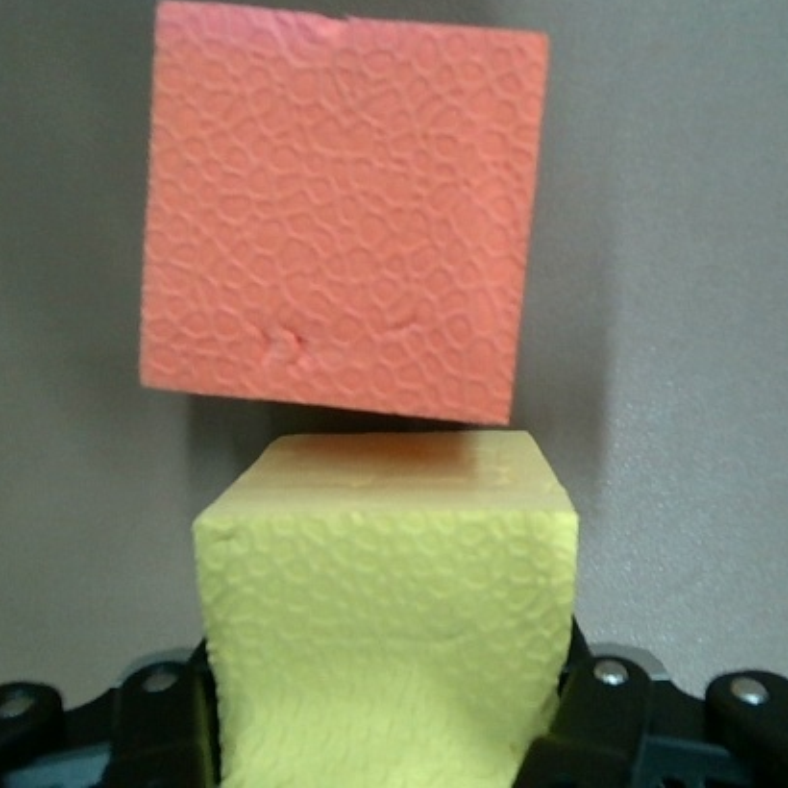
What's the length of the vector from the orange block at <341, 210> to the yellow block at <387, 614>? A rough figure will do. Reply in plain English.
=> The 3D distance between the orange block at <341, 210> and the yellow block at <387, 614> comes to 6cm.
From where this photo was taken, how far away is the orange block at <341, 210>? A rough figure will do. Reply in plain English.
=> The camera is separated from the orange block at <341, 210> by 11cm.
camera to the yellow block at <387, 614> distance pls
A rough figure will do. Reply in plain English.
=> The z-distance from the camera to the yellow block at <387, 614> is 11cm.
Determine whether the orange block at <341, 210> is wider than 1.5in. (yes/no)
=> Yes
